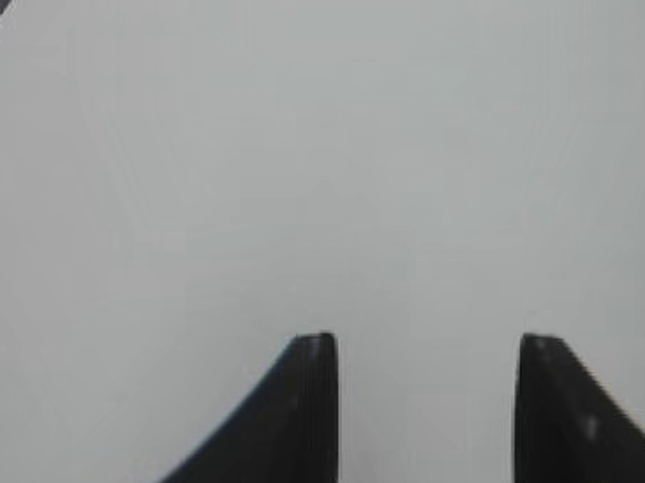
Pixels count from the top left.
how far away is pixel [464, 101] from the camera in this shot

0.410 metres

how far away is pixel [34, 446] from the camera in this shot

0.315 metres

how far away is pixel [365, 147] from the camera in this shot

0.394 metres

how far away is pixel [469, 392] from the camera in this shot

0.320 metres

how far away is pixel [48, 62] from the camera in this shot

0.432 metres

how far away is pixel [385, 379] from the camera in this shot

0.324 metres

Range to pixel [67, 471]?

0.309 metres

Work out how far pixel [385, 379] is from pixel [469, 392].

0.031 metres

